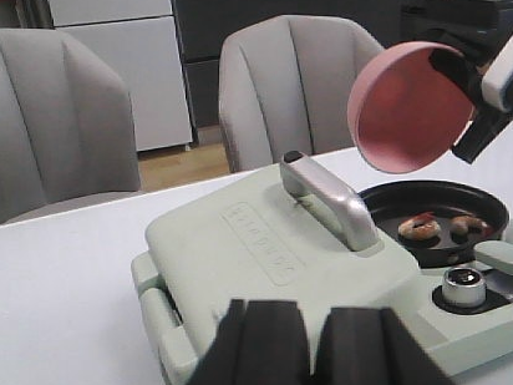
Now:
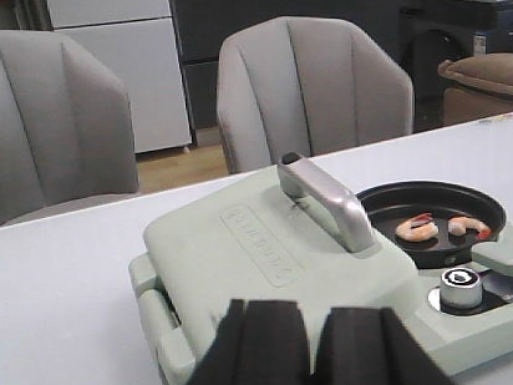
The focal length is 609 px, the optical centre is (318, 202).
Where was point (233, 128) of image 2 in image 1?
[235, 127]
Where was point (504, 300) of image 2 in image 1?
[508, 300]
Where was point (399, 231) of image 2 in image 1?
[401, 229]
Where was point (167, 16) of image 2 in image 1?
[168, 15]
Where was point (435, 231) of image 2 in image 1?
[437, 229]
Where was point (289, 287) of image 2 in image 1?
[291, 286]
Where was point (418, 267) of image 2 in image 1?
[421, 266]
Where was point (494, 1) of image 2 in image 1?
[496, 0]
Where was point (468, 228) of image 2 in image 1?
[471, 227]
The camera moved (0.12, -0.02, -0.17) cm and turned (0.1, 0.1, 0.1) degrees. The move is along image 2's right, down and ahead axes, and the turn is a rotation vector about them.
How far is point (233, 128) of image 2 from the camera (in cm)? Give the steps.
In image 1: (235, 127)
Lens distortion: small
Corrected for the turn = (235, 127) rotated by (-0.1, -0.1, -0.1) degrees = (234, 128)
Shift in x = 234 - 233 = 1 px, too small to triangulate
Depth by eye ≈ 134.3 cm
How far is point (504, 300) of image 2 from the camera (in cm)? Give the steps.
In image 1: (508, 300)
Lens distortion: small
Corrected for the turn = (508, 300) rotated by (-0.1, -0.1, -0.1) degrees = (507, 301)
Shift in x = 507 - 504 = 3 px, too small to triangulate
Depth by eye ≈ 49.6 cm
